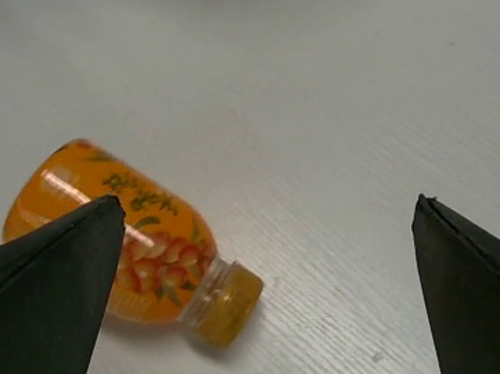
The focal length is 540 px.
Must the jaws be moved left so they line up with the bottle located at 173,279? True or false?
Answer: true
Along the gripper's axis, how far is the bottle located at 173,279 ahead of the jaws in millimetres?
Answer: 26 mm
